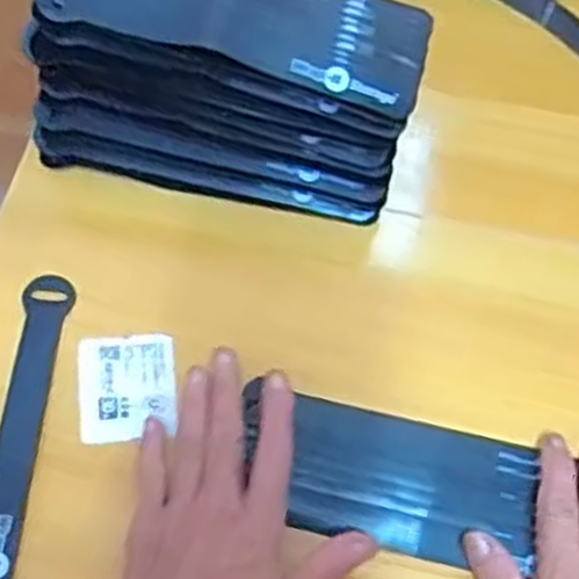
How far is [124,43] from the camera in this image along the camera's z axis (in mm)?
477

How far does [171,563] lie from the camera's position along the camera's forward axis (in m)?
0.393

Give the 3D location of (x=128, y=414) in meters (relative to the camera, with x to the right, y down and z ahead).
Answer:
(-0.082, 0.064, 0.459)

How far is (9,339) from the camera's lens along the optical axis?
0.469 metres

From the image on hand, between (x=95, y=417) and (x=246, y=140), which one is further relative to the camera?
(x=246, y=140)

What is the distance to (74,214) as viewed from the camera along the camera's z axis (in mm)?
517

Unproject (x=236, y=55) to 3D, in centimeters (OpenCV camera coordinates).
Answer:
(-2.8, -12.0, 47.6)

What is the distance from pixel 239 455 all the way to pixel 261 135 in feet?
0.600

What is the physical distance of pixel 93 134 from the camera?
519mm

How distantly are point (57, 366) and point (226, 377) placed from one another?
0.092m

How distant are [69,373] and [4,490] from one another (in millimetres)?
71

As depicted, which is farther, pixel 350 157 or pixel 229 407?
pixel 350 157

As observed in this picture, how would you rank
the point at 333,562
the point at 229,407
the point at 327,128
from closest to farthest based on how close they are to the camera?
the point at 333,562, the point at 229,407, the point at 327,128

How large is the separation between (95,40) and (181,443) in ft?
0.696

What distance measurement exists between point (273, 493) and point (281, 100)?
209 mm

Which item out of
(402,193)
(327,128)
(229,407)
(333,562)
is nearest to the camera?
(333,562)

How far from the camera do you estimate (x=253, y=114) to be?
0.503m

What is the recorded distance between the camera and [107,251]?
0.512m

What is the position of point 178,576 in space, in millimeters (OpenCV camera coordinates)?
(-48, 124, 386)

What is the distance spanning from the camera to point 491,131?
588 millimetres

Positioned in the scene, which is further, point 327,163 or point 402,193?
point 402,193

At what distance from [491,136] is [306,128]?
0.471ft

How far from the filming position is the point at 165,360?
18.76 inches
